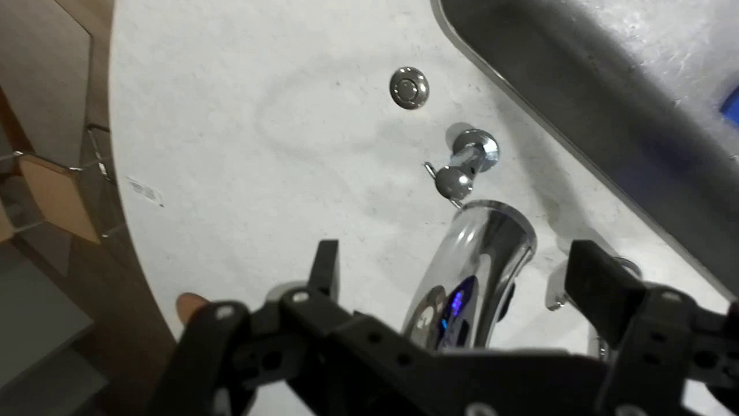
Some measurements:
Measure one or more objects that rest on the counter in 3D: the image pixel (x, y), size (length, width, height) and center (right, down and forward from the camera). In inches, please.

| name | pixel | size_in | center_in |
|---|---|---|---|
| chrome faucet | [475, 151] | [2.0, 1.5, 3.2] | [3.9, -1.9, 17.1] |

